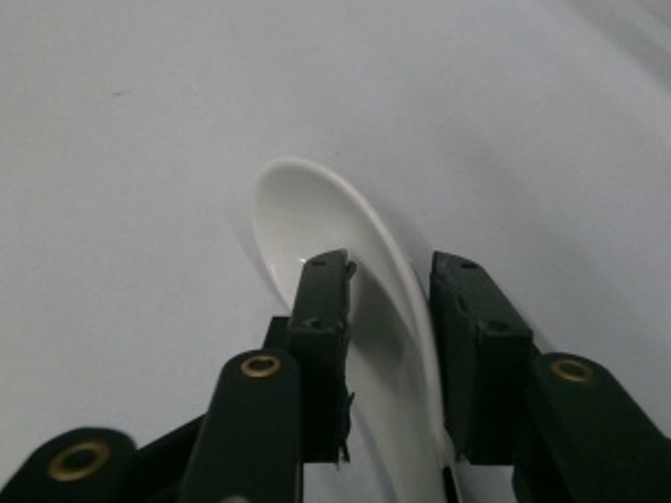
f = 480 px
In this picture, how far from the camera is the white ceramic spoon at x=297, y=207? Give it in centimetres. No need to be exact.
~11 centimetres

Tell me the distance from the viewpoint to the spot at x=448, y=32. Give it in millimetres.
~143 millimetres

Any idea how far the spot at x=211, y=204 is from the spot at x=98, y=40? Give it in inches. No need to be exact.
~3 inches

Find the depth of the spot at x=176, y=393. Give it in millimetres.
~112 millimetres

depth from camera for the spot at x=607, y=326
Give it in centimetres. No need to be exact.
~11 centimetres

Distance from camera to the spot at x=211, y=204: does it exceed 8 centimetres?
yes

